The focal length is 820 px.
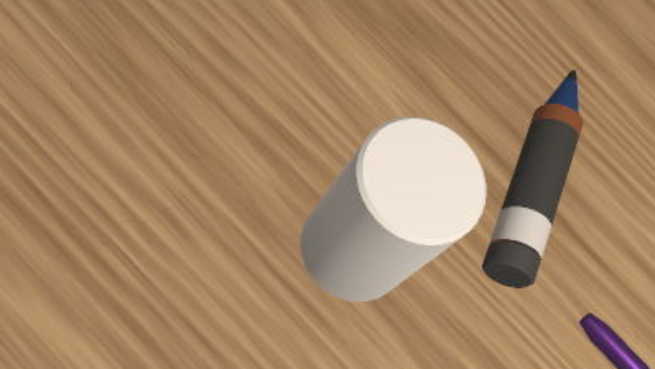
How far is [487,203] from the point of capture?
297mm

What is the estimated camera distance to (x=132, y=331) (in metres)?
0.245

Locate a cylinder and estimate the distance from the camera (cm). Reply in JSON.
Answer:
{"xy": [394, 208], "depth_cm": 21.4}

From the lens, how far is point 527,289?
288mm

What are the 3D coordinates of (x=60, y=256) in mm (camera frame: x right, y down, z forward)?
(-82, 22, 247)

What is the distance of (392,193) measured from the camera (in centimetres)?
21.5

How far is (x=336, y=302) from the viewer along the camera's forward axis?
10.49 inches

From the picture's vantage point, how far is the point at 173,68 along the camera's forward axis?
282mm

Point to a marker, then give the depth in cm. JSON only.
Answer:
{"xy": [535, 190], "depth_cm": 28.3}

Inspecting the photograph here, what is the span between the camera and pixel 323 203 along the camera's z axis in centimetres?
24.8

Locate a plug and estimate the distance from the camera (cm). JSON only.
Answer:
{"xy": [627, 361], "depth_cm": 27.9}

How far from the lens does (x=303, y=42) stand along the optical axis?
0.301m

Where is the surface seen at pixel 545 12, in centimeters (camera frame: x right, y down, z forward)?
(8.8, -6.9, 33.9)
